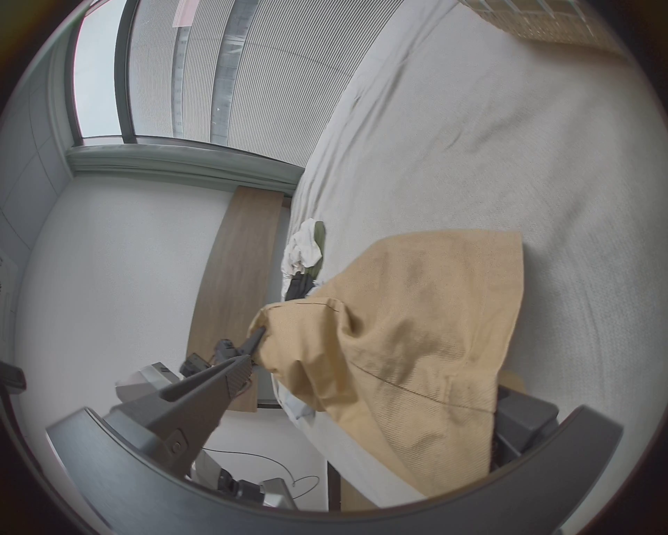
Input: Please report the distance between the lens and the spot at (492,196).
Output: 11.6cm
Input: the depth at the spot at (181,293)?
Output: 86.0cm
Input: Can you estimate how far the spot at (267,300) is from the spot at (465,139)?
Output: 107.5cm
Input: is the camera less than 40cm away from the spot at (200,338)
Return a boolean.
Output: false
